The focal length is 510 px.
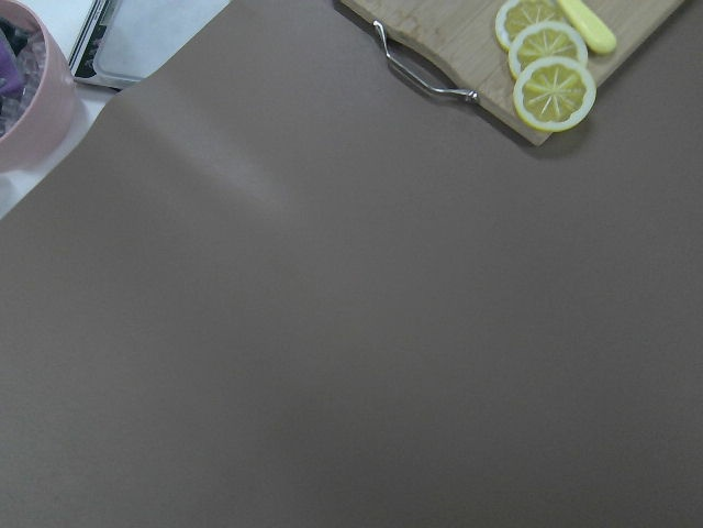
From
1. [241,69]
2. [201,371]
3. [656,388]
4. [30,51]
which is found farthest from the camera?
[30,51]

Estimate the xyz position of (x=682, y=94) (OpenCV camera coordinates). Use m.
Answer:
(0.252, -0.132, 0.387)

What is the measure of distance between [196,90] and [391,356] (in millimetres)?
298

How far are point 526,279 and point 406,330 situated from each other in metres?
0.096

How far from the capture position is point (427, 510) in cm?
35.2

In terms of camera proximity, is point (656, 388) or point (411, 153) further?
point (411, 153)

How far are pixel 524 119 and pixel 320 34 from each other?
20.1cm

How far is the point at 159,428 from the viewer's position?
0.400m

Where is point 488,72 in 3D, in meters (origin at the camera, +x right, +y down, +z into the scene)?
(0.107, -0.153, 0.401)

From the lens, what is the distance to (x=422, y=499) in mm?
354

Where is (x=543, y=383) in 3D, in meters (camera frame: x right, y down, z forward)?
(0.134, 0.081, 0.357)

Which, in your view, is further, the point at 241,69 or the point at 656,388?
the point at 241,69

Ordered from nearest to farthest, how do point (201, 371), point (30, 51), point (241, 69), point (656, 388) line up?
1. point (656, 388)
2. point (201, 371)
3. point (241, 69)
4. point (30, 51)

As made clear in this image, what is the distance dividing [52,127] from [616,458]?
0.596 meters

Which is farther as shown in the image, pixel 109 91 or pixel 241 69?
pixel 109 91

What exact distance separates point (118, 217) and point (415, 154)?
0.870 ft

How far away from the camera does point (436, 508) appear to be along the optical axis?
0.351 metres

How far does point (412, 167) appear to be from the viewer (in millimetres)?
413

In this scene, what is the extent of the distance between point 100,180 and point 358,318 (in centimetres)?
27.0

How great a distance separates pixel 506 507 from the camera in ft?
1.127

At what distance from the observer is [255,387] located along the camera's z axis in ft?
1.292

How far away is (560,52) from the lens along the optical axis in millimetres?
386

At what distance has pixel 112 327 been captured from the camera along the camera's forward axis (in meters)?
0.427
